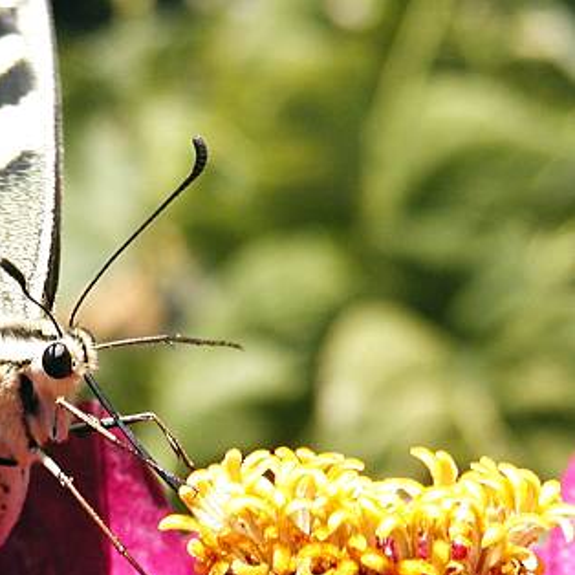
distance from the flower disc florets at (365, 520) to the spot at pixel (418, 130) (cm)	7.1
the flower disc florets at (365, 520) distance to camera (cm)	17.3
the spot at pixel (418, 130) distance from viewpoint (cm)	23.6
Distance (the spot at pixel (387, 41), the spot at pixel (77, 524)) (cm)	6.4
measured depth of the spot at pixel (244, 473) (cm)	18.0
